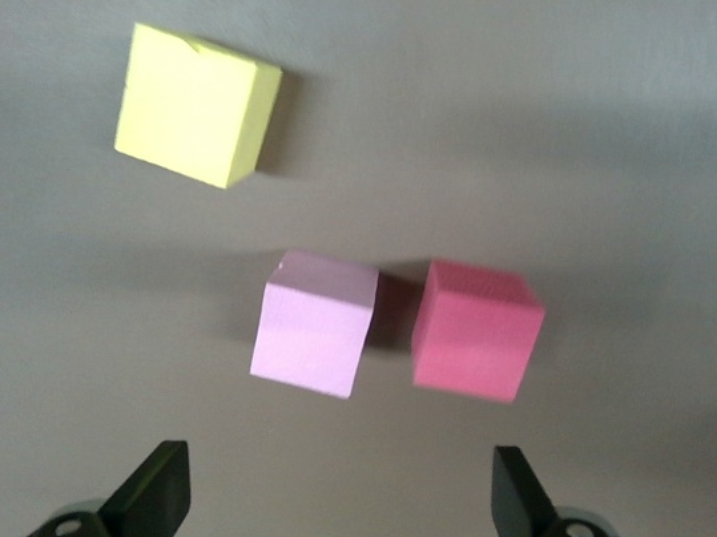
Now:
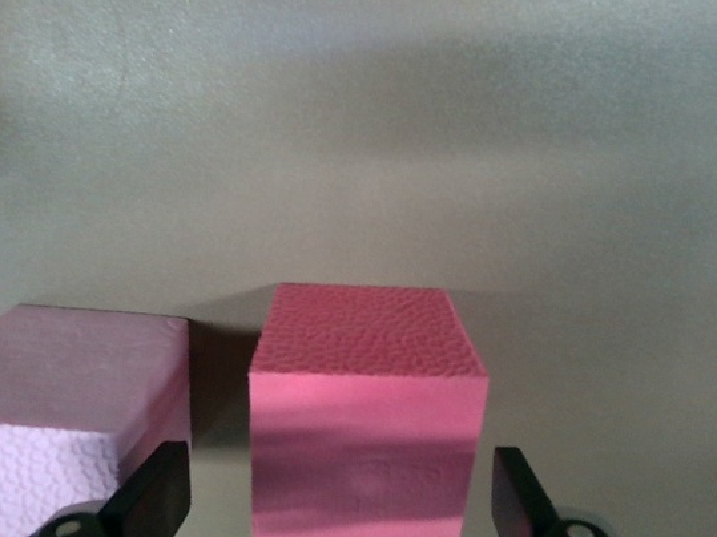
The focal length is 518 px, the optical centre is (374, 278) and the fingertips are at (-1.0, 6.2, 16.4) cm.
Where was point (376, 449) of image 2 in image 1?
[484, 339]
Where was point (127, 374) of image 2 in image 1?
[363, 287]
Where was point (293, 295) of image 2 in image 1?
[443, 264]
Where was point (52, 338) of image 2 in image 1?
[321, 267]
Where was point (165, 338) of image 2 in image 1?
[373, 276]
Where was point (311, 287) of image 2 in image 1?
[450, 261]
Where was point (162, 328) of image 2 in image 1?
[370, 271]
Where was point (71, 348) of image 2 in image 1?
[332, 272]
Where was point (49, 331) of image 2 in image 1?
[316, 263]
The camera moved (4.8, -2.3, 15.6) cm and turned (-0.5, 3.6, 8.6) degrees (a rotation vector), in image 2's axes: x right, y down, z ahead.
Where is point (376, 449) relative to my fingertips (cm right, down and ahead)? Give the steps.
In image 1: (484, 339)
Lens distortion: small
With the camera's turn undone = (484, 339) rotated by (0.5, -3.6, -8.6) degrees = (458, 319)
Disparity in y = 319 - 449 = -130 px
Pixels from centre = 319 - 278 = 41 px
Depth = (focal length * move down - pixels from centre * move ahead) / disparity = (518 * (-2.3) - 41 * 15.6) / (-130) = (-1191.4 - 639.6) / (-130) = -1831 / (-130) = 14.1 cm
Right of the camera = (x - centre x) * depth / focal length = (376 - 374) * 14.1 / 518 = 0.1 cm
Down from the camera = (y - centre y) * depth / focal length = (449 - 278) * 14.1 / 518 = 4.7 cm
Offset = (right, down, depth) - fingertips = (0.1, 4.7, 14.1) - (-1.0, 6.2, 16.4) = (1.1, -1.5, -2.3) cm
Would the fingertips close on that exact spot? maybe
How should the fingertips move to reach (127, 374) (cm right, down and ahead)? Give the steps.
In image 1: (363, 287)
Lens distortion: small
With the camera's turn undone = (363, 287) rotated by (0.5, -3.6, -8.6) degrees = (332, 287)
Disparity in x = 332 - 127 = 205 px
Pixels from centre = 332 - 374 = -42 px
Depth = (focal length * move right - pixels from centre * move ahead) / disparity = (518 * 4.8 - (-42) * 15.6) / 205 = (2486.4 - (-655.2)) / 205 = 3141.6 / 205 = 15.3 cm
Right of the camera = (x - centre x) * depth / focal length = (127 - 374) * 15.3 / 518 = -7.3 cm
Down from the camera = (y - centre y) * depth / focal length = (374 - 278) * 15.3 / 518 = 2.8 cm
Offset = (right, down, depth) - fingertips = (-7.3, 2.8, 15.3) - (-1.0, 6.2, 16.4) = (-6.3, -3.4, -1.1) cm
Would the fingertips close on that exact spot? no
